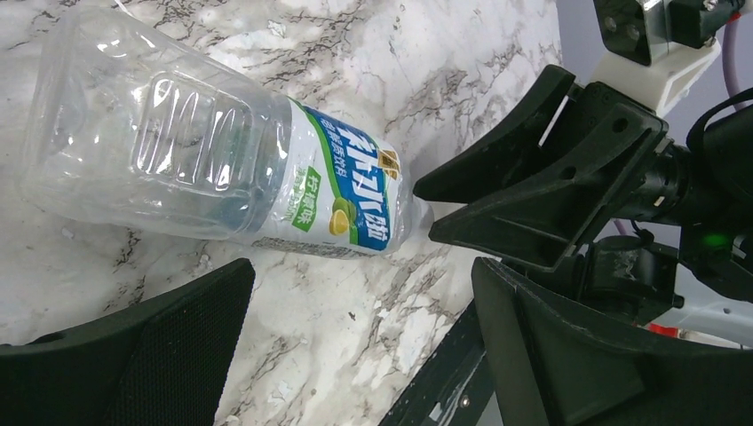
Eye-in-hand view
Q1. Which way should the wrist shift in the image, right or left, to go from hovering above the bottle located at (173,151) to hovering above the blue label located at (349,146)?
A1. Right.

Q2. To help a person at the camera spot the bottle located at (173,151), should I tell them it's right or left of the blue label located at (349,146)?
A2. Left.

